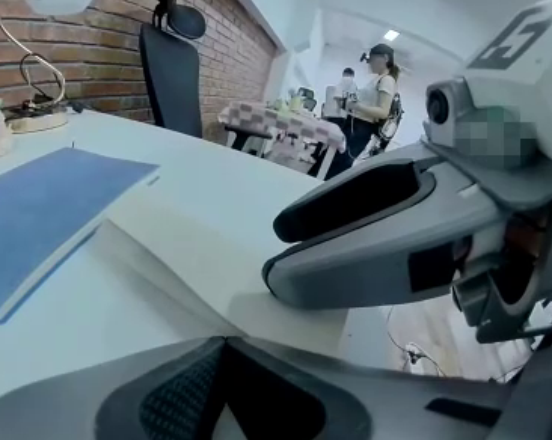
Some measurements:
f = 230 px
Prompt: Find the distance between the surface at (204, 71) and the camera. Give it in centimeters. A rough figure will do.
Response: 119 cm.

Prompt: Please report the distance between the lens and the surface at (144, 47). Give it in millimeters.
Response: 486 mm.

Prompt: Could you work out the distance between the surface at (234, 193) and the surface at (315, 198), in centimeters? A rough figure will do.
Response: 13 cm.

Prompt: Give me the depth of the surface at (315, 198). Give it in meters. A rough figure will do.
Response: 0.15 m.

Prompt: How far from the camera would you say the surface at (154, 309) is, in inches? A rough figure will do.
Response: 4 in.

